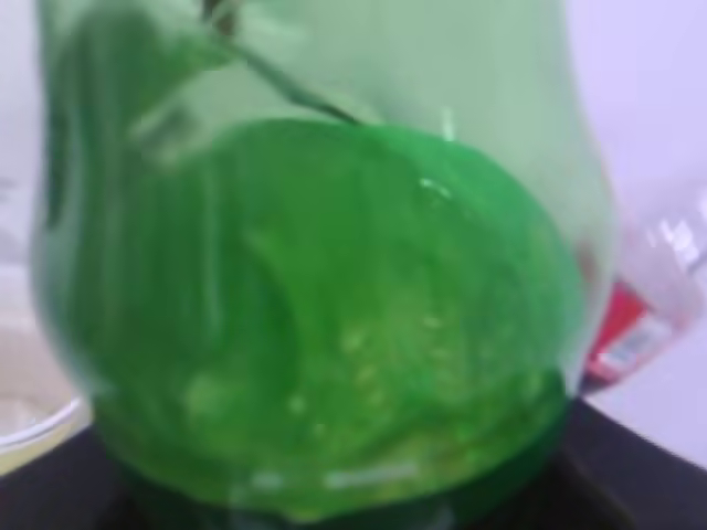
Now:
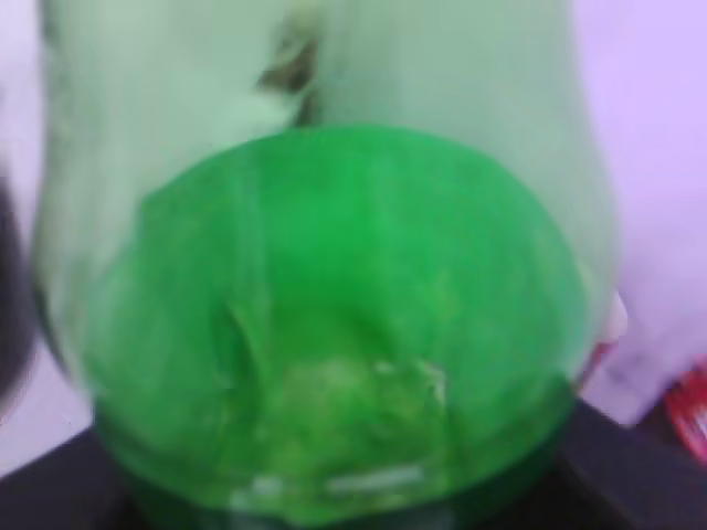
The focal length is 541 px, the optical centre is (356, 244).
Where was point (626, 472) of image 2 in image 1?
on the gripper
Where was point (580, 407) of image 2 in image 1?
on the gripper
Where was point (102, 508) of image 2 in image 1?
on the gripper
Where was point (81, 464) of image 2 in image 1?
on the gripper
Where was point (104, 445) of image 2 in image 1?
on the gripper
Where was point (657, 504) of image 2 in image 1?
on the gripper
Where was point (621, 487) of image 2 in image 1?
on the gripper
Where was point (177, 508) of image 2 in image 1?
on the gripper
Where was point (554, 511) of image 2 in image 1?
on the gripper
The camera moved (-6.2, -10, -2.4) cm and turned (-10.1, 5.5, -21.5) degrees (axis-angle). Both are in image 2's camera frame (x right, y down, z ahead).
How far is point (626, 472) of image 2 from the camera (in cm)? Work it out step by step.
Match in image 1: it moves with the camera, so can't triangulate
Estimated depth ~ 6.5 cm
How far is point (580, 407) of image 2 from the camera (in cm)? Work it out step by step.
Match in image 1: it moves with the camera, so can't triangulate
Estimated depth ~ 8.1 cm
